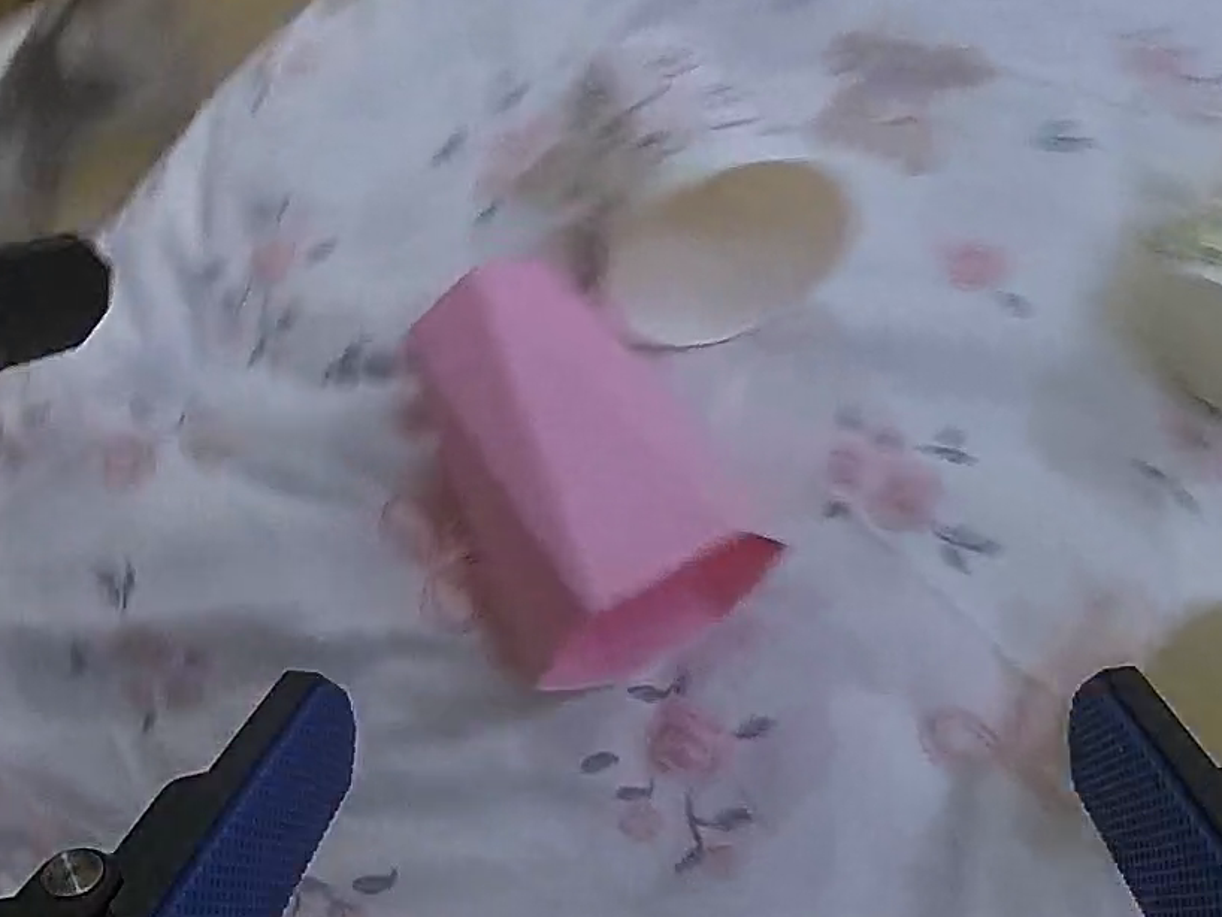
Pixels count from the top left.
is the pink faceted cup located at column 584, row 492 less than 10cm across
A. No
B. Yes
B
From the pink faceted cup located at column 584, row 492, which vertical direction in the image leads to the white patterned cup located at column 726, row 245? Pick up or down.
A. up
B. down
A
